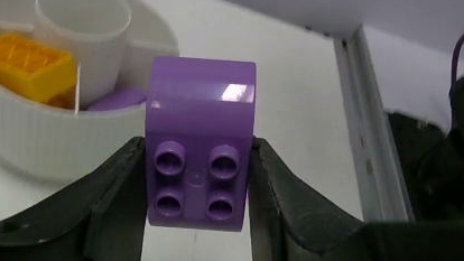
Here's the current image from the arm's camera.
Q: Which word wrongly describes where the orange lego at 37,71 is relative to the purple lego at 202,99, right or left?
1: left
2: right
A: 2
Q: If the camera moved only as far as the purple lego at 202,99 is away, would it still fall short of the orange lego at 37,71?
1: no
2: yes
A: 2
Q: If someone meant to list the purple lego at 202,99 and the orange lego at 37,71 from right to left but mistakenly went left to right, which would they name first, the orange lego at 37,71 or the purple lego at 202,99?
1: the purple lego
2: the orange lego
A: 2
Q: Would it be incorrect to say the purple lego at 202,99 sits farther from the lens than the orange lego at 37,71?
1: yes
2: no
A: 1
